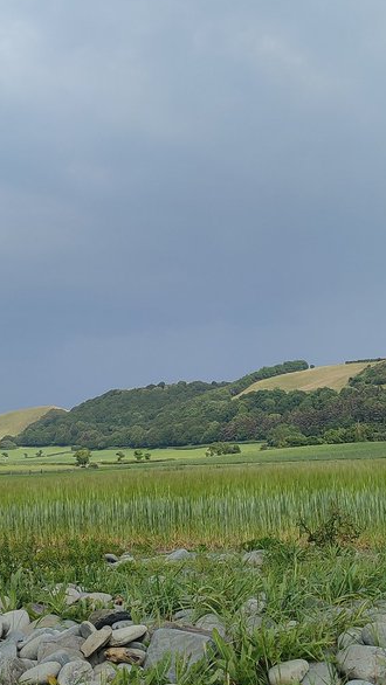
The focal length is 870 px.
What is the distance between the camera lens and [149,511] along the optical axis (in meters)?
21.5

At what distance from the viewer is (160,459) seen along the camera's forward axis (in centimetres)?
6774

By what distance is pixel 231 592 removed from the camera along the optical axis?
9.39 metres

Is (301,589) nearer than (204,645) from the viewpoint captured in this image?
No

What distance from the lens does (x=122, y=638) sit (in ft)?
27.9

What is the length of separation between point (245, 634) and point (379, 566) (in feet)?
11.0

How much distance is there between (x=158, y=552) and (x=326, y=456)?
36.6 m

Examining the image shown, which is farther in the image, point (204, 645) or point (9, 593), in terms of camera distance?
point (9, 593)

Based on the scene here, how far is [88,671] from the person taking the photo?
7.89 meters

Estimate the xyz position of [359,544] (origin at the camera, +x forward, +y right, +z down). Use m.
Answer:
(18.68, 3.35, 4.03)

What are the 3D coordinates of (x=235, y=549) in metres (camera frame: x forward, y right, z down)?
(16.79, 0.76, 3.76)

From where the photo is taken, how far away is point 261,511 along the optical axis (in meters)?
21.0

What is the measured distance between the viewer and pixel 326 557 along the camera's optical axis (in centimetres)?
1269

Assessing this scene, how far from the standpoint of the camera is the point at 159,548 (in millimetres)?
19616

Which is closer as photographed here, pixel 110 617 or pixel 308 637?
pixel 308 637

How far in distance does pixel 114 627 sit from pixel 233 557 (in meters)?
4.47

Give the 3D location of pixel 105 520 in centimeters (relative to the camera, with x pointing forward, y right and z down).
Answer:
(2173, -212, 423)

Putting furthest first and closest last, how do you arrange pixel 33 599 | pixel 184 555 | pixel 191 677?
1. pixel 184 555
2. pixel 33 599
3. pixel 191 677

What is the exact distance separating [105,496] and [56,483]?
4264mm

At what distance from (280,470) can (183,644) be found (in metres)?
19.0

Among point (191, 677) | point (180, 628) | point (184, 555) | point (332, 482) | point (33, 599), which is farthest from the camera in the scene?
point (332, 482)

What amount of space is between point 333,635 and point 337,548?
596 centimetres

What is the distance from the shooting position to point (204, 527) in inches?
817
